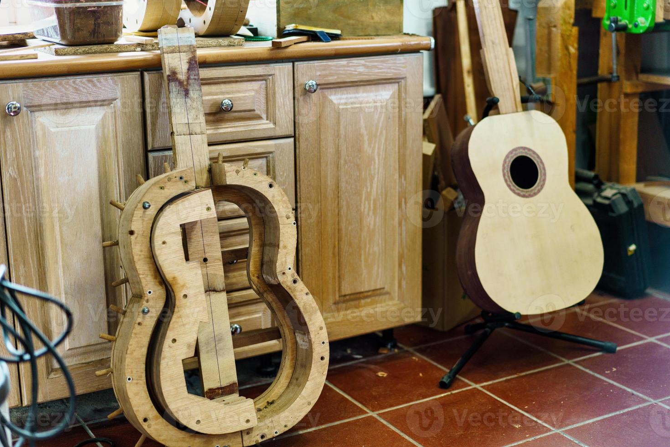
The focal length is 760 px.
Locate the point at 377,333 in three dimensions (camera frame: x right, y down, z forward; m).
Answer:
(0.14, 0.36, 2.48)

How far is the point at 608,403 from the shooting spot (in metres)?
2.06

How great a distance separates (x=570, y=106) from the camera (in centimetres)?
261

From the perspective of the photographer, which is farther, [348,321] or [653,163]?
[653,163]

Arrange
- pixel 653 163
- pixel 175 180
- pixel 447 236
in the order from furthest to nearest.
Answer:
pixel 653 163, pixel 447 236, pixel 175 180

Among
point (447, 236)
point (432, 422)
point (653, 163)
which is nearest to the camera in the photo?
point (432, 422)

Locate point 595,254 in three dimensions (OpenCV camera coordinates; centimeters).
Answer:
(79, 9, 231)

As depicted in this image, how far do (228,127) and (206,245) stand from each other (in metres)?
0.34

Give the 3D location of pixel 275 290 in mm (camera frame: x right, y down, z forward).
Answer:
(-148, 166, 1871)

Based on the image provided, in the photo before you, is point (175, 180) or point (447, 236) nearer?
point (175, 180)

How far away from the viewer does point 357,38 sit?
83.4 inches

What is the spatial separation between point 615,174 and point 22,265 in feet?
7.03

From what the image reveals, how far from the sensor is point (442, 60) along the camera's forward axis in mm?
2810

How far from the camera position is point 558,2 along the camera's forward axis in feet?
8.31

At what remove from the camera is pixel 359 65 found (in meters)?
2.06

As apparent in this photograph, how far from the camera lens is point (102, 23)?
5.92ft

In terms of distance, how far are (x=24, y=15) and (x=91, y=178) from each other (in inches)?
28.9

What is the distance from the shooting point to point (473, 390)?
2.15 meters

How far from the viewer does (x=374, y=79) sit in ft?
6.86

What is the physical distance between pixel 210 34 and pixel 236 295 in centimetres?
70

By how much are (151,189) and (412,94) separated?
0.87m

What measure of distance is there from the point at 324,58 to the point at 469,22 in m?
0.98

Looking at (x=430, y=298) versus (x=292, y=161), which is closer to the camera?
(x=292, y=161)
